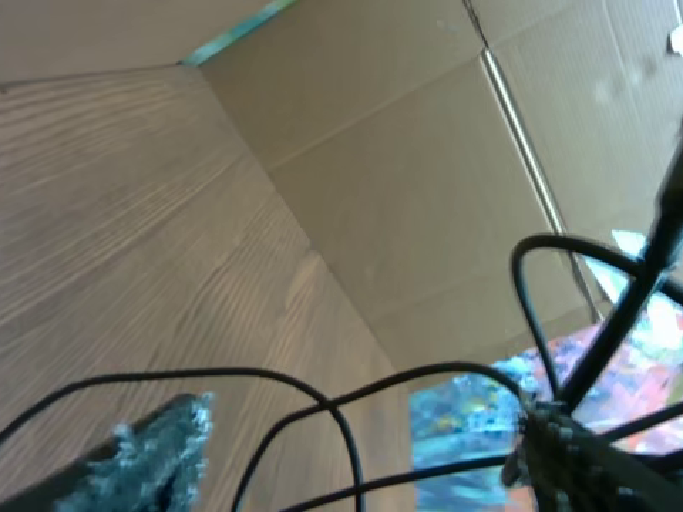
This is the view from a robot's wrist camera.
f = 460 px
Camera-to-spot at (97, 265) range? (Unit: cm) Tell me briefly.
Looks like 42.1 cm.

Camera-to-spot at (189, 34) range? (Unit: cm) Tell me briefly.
Looks like 62.4 cm.

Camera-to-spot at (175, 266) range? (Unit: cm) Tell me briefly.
Looks like 51.8 cm.

